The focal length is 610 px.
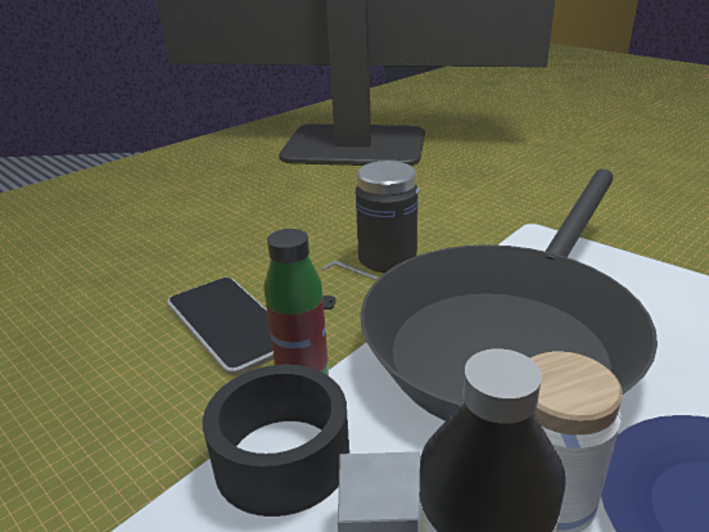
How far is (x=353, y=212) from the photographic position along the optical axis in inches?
31.00

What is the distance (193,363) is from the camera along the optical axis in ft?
1.76

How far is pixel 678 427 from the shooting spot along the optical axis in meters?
0.43

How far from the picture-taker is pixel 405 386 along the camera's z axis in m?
0.45

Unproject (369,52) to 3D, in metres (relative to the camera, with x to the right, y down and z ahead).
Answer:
(0.023, -0.317, 0.920)

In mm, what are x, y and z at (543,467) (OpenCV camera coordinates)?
(77, 82, 243)

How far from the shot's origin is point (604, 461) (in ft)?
1.11

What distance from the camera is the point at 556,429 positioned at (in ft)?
1.07

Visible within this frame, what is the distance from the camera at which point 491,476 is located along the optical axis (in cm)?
23.7

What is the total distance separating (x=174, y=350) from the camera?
55.4 centimetres

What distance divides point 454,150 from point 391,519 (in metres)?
0.73

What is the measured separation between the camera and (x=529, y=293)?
59.3 cm

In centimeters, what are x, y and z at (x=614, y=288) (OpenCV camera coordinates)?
(23.3, 2.0, 53.6)
